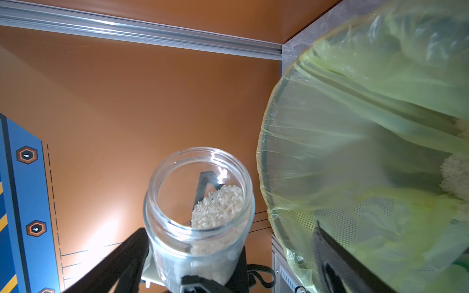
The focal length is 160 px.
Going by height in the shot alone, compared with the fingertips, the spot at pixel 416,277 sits lower.
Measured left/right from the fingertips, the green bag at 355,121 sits 18 centimetres to the right.
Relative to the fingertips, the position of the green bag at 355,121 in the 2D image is higher.
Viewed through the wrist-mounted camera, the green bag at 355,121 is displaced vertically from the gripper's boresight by 1 centimetre up.
